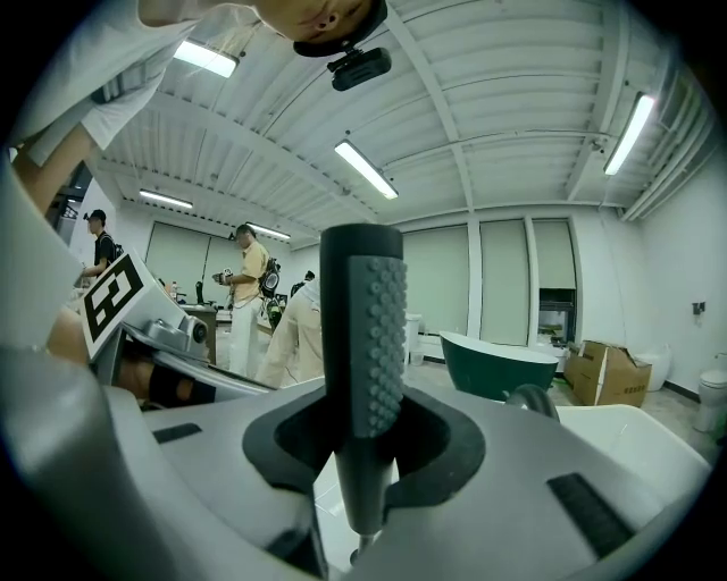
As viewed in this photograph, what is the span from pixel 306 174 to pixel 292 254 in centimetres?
332.4

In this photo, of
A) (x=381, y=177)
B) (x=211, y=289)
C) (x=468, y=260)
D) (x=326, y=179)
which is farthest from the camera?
(x=211, y=289)

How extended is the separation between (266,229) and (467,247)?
4.42m

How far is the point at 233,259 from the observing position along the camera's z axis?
13.881 feet

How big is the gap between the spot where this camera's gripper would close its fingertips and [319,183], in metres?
2.89

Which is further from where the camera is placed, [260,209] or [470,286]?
[260,209]

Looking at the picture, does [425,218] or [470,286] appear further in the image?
[425,218]

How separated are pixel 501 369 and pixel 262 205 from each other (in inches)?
188.00

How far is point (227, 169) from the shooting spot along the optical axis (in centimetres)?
199.9

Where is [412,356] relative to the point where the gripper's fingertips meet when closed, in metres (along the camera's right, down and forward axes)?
(0.774, 1.024, 2.562)

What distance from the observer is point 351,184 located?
2.58m

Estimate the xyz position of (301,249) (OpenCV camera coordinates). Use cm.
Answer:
(-192.7, -126.6, 487.9)

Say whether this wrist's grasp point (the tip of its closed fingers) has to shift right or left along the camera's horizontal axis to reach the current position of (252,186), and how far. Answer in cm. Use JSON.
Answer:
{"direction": "left", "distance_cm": 207.6}

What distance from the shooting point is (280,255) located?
200.05 inches

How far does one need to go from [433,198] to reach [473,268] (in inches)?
56.68

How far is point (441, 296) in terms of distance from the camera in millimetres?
3083

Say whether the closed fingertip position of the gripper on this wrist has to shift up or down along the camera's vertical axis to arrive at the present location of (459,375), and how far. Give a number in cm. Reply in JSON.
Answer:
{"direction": "down", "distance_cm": 77.3}

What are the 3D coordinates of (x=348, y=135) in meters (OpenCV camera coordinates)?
(-0.215, -1.867, 1.634)

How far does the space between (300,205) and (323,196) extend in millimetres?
671

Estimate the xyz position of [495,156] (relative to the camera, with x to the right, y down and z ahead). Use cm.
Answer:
(166.8, -174.5, 154.7)

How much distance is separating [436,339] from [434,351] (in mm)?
212

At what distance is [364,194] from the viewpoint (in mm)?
2891

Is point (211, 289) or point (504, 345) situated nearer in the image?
point (504, 345)

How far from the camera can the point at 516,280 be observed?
229.1 centimetres

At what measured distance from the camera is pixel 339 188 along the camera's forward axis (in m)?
2.62

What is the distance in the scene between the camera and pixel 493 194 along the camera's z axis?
2.27m

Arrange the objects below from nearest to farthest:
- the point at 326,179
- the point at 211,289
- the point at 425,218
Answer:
the point at 326,179 → the point at 425,218 → the point at 211,289
